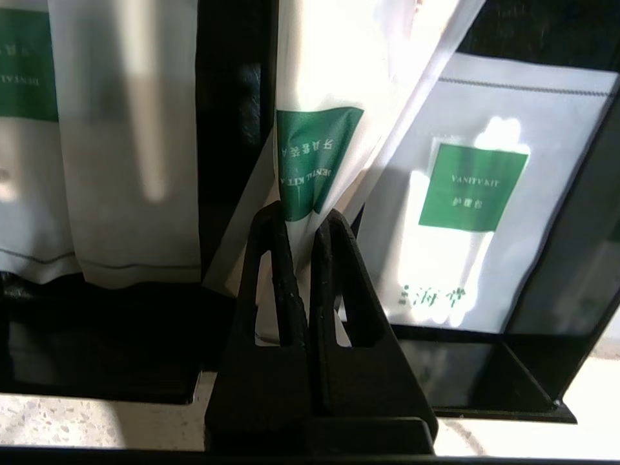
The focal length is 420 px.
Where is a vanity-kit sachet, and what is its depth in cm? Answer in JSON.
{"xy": [469, 193], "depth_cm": 13.7}
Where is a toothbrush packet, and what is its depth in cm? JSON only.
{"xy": [318, 155], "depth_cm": 11.9}
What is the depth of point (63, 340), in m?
0.14
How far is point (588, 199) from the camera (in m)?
0.14
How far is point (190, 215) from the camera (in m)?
0.14
